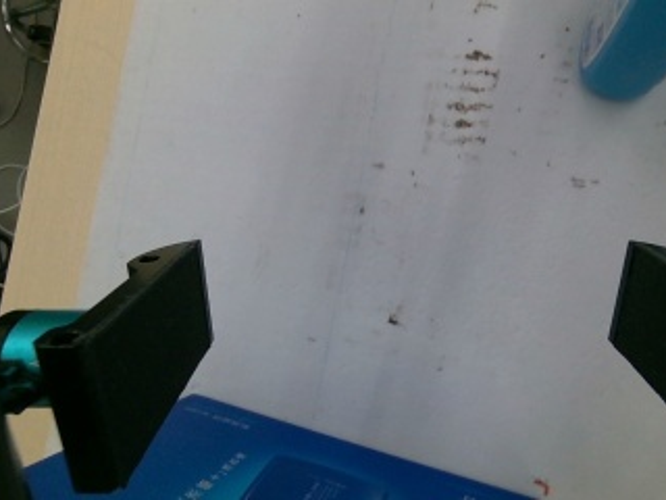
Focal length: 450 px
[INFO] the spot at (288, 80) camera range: 32.3 centimeters.
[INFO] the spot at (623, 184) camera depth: 26.0 centimeters.
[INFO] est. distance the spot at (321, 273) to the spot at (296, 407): 9.3 centimeters.
